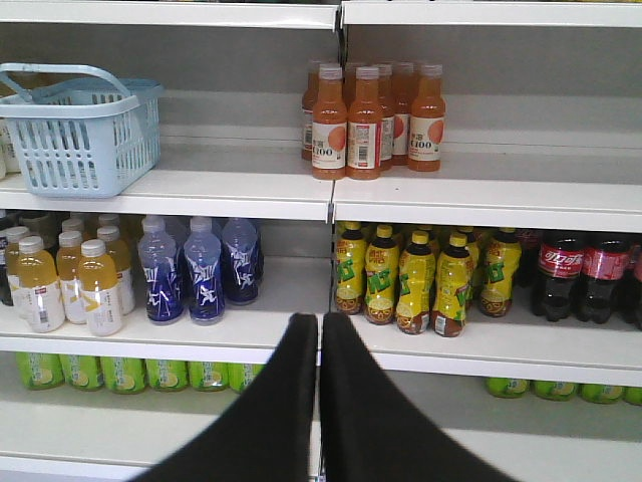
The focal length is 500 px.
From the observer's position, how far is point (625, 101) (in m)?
1.036

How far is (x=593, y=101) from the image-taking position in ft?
3.419

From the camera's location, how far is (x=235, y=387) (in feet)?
3.811

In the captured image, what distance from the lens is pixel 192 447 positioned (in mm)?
64

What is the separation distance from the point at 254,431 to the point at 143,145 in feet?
2.949

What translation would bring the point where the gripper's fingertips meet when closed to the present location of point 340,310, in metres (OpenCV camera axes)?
(0.045, 0.148, 0.919)

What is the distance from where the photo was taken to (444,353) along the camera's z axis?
2.998ft

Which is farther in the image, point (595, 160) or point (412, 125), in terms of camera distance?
point (595, 160)

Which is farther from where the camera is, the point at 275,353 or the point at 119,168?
the point at 119,168

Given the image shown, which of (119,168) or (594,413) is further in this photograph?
(594,413)

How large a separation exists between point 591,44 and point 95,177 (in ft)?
3.163

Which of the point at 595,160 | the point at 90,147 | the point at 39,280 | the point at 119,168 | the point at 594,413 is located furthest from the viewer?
the point at 594,413

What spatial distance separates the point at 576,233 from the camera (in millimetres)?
965

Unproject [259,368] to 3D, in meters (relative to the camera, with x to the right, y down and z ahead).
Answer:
(-0.134, 0.319, 1.116)

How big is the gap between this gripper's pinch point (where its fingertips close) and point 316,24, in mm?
658

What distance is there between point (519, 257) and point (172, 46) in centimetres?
84.0

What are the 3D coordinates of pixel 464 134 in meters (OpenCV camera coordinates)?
(0.319, -0.201, 1.090)

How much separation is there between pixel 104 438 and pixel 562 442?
95.5 centimetres

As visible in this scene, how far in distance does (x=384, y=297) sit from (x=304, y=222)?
328mm

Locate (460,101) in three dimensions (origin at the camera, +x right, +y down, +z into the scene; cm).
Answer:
(30.3, -26.5, 106.8)

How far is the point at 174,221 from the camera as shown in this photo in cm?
97.4

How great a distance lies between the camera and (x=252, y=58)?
1.065m

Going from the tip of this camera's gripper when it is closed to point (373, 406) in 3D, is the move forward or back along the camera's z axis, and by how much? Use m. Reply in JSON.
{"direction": "back", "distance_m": 0.043}

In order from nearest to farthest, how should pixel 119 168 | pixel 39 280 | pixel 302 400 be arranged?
pixel 302 400, pixel 119 168, pixel 39 280

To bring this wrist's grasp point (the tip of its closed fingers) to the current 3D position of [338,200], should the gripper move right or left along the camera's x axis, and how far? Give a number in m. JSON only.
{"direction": "right", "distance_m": 0.032}

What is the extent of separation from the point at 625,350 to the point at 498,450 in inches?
12.63

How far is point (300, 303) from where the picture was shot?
1072 mm
